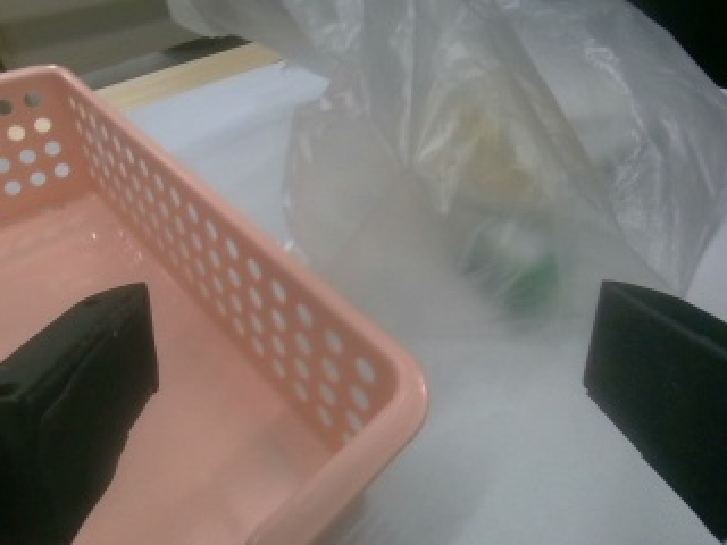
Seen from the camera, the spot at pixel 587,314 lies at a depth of 277mm.
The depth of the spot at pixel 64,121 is 283mm.
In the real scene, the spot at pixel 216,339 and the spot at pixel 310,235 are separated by 88mm, point to point.
